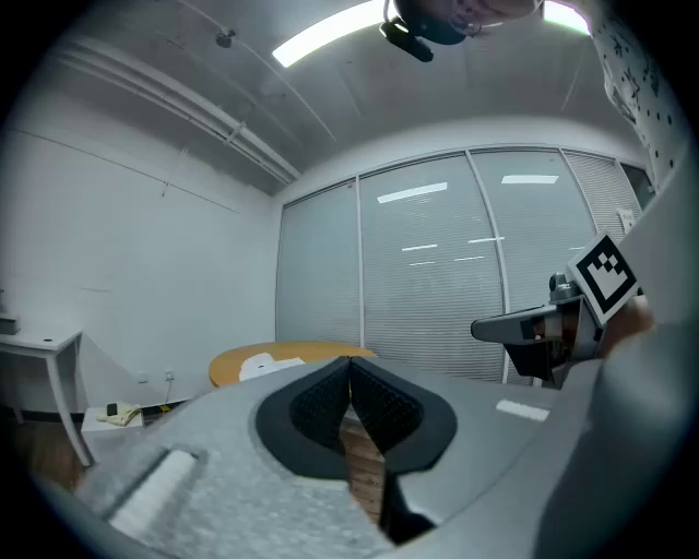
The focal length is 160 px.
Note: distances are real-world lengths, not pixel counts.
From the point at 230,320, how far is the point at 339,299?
125.8cm

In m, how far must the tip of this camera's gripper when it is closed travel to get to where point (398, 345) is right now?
1.29

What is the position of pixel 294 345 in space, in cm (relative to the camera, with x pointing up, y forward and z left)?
(-56.0, 127.7, 44.7)

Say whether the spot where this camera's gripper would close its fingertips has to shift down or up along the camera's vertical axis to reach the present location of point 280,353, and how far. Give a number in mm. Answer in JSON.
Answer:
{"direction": "down", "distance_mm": 467}

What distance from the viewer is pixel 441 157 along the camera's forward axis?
130.4 centimetres

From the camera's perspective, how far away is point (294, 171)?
2032 millimetres

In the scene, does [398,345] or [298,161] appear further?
[298,161]

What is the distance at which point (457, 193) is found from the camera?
3.958 feet

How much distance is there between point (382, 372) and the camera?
86mm

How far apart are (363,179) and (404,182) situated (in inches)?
18.55

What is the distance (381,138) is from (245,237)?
2.13m

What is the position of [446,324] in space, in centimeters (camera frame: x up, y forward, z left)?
(-35.0, 110.8, -73.4)

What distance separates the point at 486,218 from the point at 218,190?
2.82m

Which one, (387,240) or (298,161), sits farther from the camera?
(298,161)

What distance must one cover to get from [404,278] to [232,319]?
185.5 cm

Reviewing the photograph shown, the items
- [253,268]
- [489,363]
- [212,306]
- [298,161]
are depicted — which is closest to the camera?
[489,363]

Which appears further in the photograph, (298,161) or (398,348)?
(298,161)

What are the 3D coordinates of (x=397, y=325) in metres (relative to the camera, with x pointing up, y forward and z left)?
(-0.384, 1.268, -0.391)

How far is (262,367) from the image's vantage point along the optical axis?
2.070 ft

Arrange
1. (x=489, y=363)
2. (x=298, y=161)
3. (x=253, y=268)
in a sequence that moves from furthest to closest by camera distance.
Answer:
(x=298, y=161) > (x=253, y=268) > (x=489, y=363)

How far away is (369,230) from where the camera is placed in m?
1.52

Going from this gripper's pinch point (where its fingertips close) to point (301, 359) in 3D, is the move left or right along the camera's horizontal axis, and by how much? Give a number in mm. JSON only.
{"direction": "left", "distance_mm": 288}

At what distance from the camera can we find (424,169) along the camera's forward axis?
1369mm

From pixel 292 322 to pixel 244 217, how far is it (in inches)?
59.07

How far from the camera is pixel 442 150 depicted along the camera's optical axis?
1.27m

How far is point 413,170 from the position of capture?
4.657 feet

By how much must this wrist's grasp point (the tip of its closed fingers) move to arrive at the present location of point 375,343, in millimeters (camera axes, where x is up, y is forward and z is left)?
(-493, 1207, -217)
